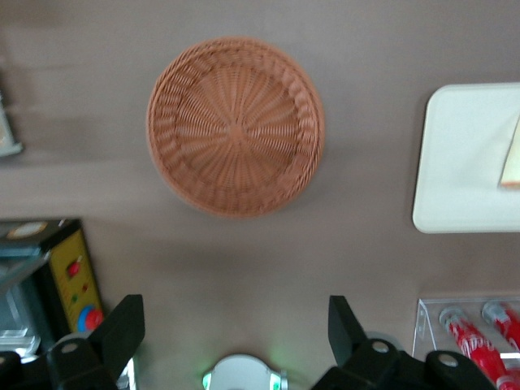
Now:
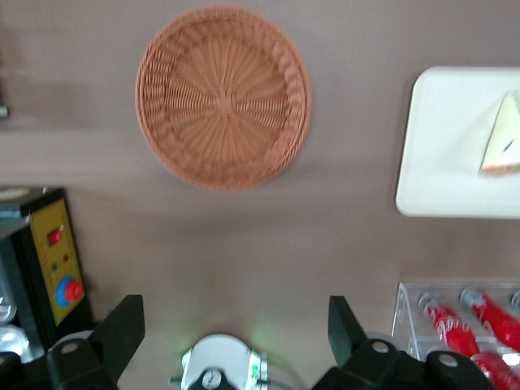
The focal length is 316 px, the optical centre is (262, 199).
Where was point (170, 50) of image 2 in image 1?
[179, 81]
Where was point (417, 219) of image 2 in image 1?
[434, 236]
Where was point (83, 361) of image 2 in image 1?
on the gripper
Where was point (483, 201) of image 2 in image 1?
[502, 216]
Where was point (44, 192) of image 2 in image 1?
[61, 224]
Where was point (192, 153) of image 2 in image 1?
[205, 180]
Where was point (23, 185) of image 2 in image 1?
[41, 218]
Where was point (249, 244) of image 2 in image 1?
[265, 267]
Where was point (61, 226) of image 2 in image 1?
[79, 256]
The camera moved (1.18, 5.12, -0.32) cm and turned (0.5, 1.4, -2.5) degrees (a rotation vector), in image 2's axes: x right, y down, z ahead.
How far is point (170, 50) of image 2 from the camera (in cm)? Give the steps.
In image 1: (179, 81)
Lens distortion: small
With the camera's turn undone = (179, 81) rotated by (-0.5, -1.4, 2.5) degrees = (176, 80)
Disparity in y = 80 - 50 = 30 px
Pixels from centre = 80 - 199 = -119 px
Depth = (focal length * move down - pixels from centre * move ahead) / disparity = (316 * 5.12 - (-119) * (-0.32)) / 30 = (1617.92 - 38.08) / 30 = 1579.84 / 30 = 52.7 cm
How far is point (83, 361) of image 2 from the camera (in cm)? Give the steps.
In image 1: it moves with the camera, so can't triangulate
Estimated depth ~ 9.8 cm
